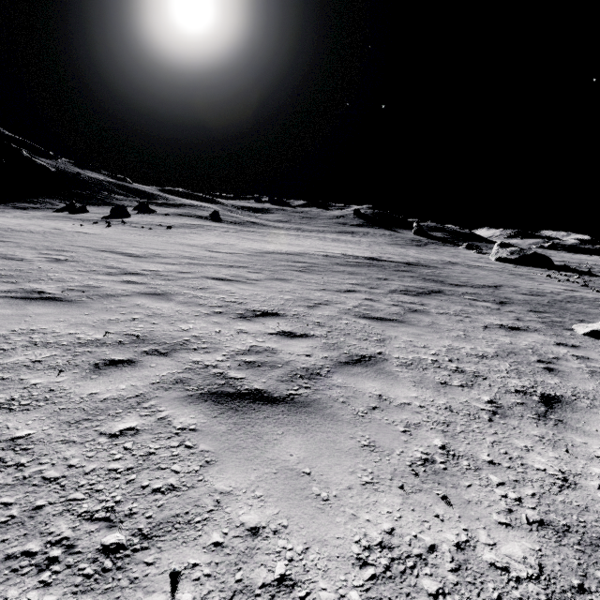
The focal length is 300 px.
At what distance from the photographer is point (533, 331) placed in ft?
22.8

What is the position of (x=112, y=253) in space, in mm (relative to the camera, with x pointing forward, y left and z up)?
(10039, 6290, 1553)

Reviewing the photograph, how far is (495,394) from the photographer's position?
3.48m

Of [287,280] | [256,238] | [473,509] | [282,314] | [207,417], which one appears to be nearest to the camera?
[473,509]

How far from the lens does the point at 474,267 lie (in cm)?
2289

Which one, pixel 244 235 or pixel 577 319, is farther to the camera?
pixel 244 235

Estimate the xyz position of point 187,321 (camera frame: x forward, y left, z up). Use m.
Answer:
(4.52, 1.70, -0.32)

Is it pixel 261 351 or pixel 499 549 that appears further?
pixel 261 351

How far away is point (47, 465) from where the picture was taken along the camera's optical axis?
1712 millimetres

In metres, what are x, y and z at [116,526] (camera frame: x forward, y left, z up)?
(1.43, 0.87, -1.08)

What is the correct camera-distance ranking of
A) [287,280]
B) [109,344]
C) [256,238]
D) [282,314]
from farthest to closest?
[256,238], [287,280], [282,314], [109,344]

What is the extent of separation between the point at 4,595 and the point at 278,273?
961 centimetres

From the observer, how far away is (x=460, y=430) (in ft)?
8.68

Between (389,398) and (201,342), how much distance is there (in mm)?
2322

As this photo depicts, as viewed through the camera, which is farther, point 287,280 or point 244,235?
point 244,235

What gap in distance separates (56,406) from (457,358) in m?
4.75

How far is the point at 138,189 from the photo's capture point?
63.7 metres

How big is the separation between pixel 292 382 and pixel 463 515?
1.72 metres

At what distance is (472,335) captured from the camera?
5914 millimetres

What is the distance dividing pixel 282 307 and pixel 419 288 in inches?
282

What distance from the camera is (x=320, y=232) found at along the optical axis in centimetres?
5288

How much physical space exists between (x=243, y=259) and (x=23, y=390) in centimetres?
1089

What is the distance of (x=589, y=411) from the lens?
133 inches
